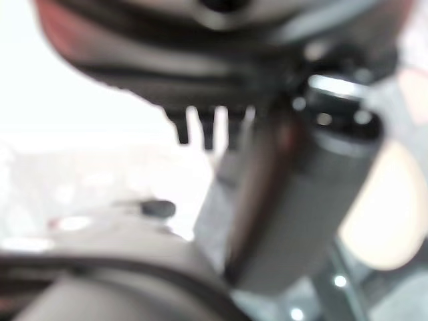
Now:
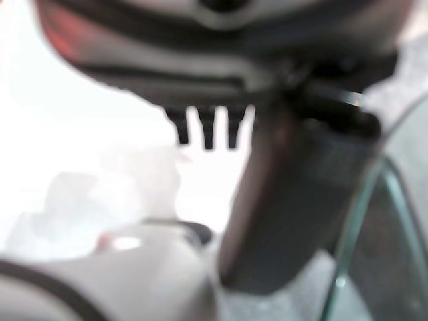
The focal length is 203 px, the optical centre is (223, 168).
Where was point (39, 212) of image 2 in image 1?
out of view
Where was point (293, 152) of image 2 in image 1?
on the gripper
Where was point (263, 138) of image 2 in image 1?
on the gripper
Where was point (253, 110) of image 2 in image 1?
on the gripper
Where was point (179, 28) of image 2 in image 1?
on the gripper
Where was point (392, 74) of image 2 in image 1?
on the gripper
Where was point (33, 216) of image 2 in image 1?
out of view
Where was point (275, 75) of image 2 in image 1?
on the gripper
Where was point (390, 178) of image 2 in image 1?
hidden
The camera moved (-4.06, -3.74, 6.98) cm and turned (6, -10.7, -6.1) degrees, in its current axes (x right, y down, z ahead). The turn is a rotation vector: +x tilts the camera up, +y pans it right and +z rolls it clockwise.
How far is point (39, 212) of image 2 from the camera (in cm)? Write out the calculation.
In image 1: out of view, so can't triangulate
Estimated depth ≈ 41.3 cm
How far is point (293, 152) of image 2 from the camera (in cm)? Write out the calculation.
In image 1: it moves with the camera, so can't triangulate
Estimated depth ≈ 5.0 cm
